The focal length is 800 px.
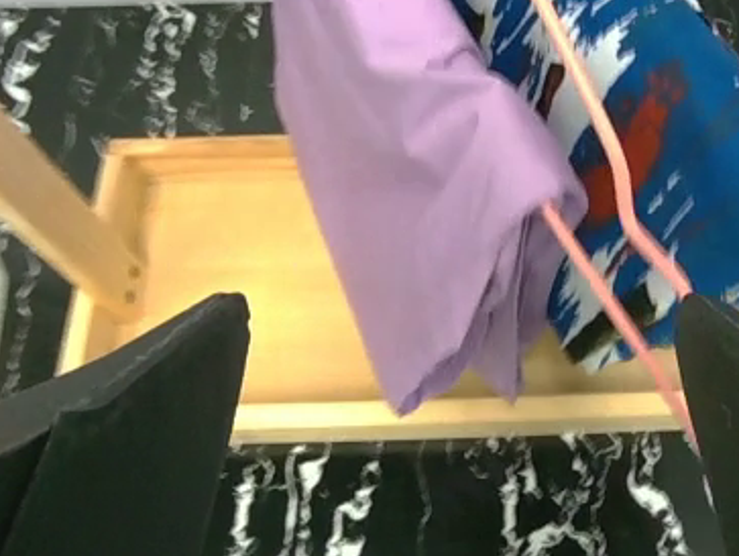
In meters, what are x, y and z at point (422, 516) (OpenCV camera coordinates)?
(0.039, 0.168, 0.580)

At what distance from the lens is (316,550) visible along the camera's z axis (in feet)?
1.906

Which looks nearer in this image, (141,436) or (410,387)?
(141,436)

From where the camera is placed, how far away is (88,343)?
2.008 ft

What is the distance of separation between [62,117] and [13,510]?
0.736 metres

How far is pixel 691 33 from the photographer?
0.963 feet

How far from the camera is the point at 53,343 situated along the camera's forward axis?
0.667 metres

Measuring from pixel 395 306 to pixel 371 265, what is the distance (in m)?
0.039

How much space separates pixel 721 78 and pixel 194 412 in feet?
0.809

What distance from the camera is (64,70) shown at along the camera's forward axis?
2.540 feet

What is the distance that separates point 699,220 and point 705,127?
3.6cm

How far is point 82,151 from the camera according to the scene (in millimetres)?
736

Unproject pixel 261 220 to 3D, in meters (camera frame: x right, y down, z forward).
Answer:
(-0.088, -0.048, 0.679)

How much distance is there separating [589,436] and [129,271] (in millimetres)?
372

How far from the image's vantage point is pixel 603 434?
584 millimetres

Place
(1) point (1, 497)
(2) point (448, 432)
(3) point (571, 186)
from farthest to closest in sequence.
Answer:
1. (2) point (448, 432)
2. (3) point (571, 186)
3. (1) point (1, 497)

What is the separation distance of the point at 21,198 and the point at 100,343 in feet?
0.551

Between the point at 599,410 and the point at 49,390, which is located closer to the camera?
the point at 49,390

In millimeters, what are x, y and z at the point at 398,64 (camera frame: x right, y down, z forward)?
(11, -82, 302)

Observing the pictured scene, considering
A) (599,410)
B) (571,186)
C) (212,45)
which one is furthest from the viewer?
(212,45)

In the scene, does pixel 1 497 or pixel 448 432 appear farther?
pixel 448 432

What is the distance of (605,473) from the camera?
0.573 m

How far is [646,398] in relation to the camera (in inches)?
21.27
